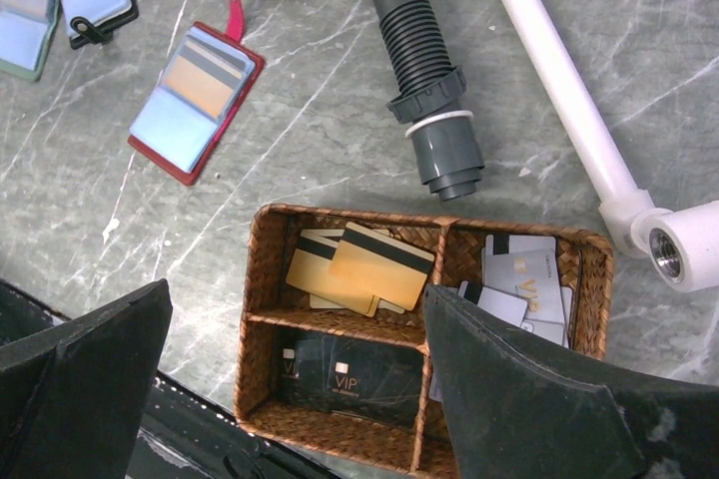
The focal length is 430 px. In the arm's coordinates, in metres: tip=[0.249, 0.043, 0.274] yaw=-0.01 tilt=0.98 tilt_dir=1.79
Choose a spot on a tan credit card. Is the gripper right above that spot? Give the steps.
Tan credit card: pixel (378, 263)
Where the gripper would land: (401, 278)
Gap right in the image ≈ -0.019 m
Gap up in the image ≈ 0.014 m
Image right, in the arm's axes = (cos(yaw), sin(yaw)) = (cos(-0.01), sin(-0.01)) = (1.000, -0.010)
Image up, in the arm's axes = (-sin(yaw), cos(yaw)) = (0.010, 1.000)
Move = gap right × image right + gap up × image up = -0.019 × (1.000, -0.010) + 0.014 × (0.010, 1.000) = (-0.019, 0.014) m
New position = tip + move = (0.249, 0.043) + (-0.019, 0.014) = (0.230, 0.057) m
Length of the move = √((-0.019)² + 0.014²) = 0.024 m
Lined up (within 0.02 m)? 0.024 ≥ 0.02, so no
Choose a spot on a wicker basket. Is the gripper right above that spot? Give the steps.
Wicker basket: pixel (375, 436)
Where the gripper would land: (401, 278)
Gap right in the image ≈ -0.022 m
Gap up in the image ≈ -0.136 m
Image right, in the arm's axes = (cos(yaw), sin(yaw)) = (cos(-0.01), sin(-0.01)) = (1.000, -0.010)
Image up, in the arm's axes = (-sin(yaw), cos(yaw)) = (0.010, 1.000)
Move = gap right × image right + gap up × image up = -0.022 × (1.000, -0.010) + (-0.136) × (0.010, 1.000) = (-0.023, -0.136) m
New position = tip + move = (0.249, 0.043) + (-0.023, -0.136) = (0.226, -0.093) m
Length of the move = √((-0.023)² + (-0.136)²) = 0.138 m
Lined up (within 0.02 m)? 0.138 ≥ 0.02, so no
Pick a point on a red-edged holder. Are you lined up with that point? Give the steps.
Red-edged holder: pixel (187, 179)
Where the gripper would land: (401, 278)
Gap right in the image ≈ -0.227 m
Gap up in the image ≈ 0.107 m
Image right, in the arm's axes = (cos(yaw), sin(yaw)) = (cos(-0.01), sin(-0.01)) = (1.000, -0.010)
Image up, in the arm's axes = (-sin(yaw), cos(yaw)) = (0.010, 1.000)
Move = gap right × image right + gap up × image up = -0.227 × (1.000, -0.010) + 0.107 × (0.010, 1.000) = (-0.226, 0.109) m
New position = tip + move = (0.249, 0.043) + (-0.226, 0.109) = (0.023, 0.152) m
Length of the move = √((-0.226)² + 0.109²) = 0.251 m
Lined up (within 0.02 m)? 0.251 ≥ 0.02, so no
